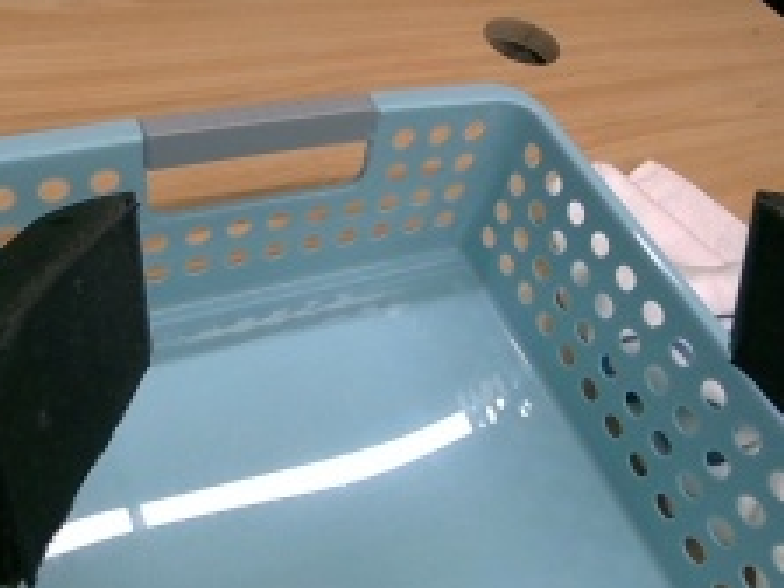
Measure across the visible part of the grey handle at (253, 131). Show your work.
True span ≈ 7.9 cm
Edges: (146, 145), (378, 116)
Span in the image = sqrt((378 - 146)^2 + (145 - 116)^2) = 234 px
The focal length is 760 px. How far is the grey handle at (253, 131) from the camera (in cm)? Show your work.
Depth = focal length * true span / span in the image = 760 * 7.9 / 234 = 25.7 cm
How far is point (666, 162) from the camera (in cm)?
41.9
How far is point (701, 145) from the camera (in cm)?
43.9
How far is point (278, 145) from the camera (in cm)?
25.5
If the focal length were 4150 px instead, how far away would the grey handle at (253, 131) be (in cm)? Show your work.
Depth = focal length * true span / span in the image = 4150 * 7.9 / 234 = 140.1 cm
